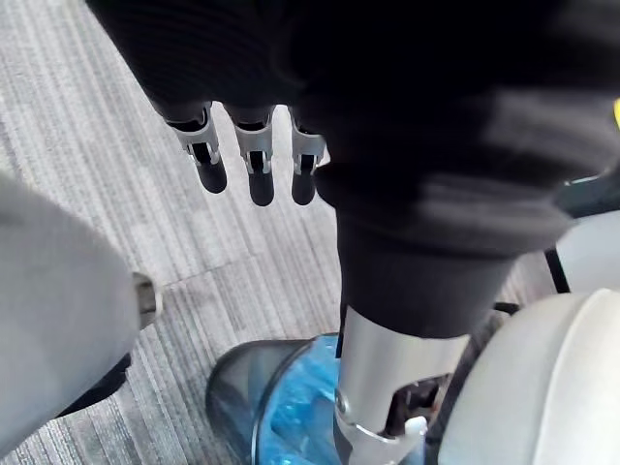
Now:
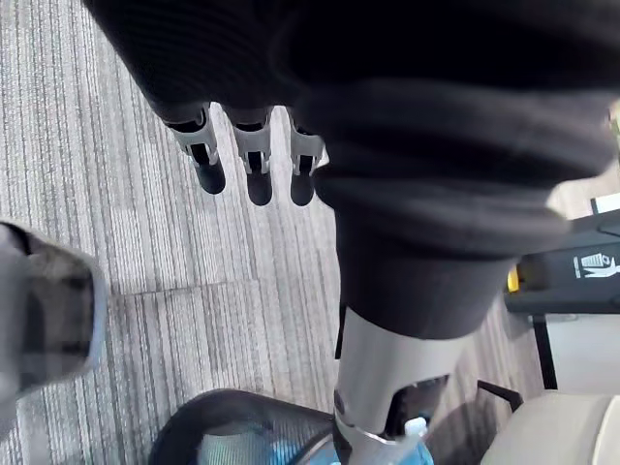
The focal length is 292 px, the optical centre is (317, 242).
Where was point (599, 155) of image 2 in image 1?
on the gripper
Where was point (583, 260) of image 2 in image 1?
hidden
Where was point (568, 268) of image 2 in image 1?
hidden
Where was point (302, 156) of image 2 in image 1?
on the gripper
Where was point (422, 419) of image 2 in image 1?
on the gripper
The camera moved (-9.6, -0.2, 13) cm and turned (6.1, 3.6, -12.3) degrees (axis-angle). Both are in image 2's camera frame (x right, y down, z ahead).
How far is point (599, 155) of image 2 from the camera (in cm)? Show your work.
Same point in image 1: it moves with the camera, so can't triangulate
Depth ≈ 6.3 cm
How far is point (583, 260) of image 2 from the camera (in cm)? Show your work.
Same point in image 1: hidden, so can't triangulate
Depth ≈ 93.7 cm
